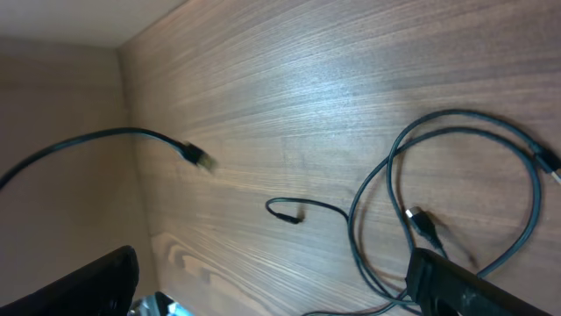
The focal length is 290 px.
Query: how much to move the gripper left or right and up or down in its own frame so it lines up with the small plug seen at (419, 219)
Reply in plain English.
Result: You'd move 6.4 inches to the right and 5.1 inches down.
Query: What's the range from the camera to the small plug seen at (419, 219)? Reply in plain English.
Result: That's 12.9 inches.
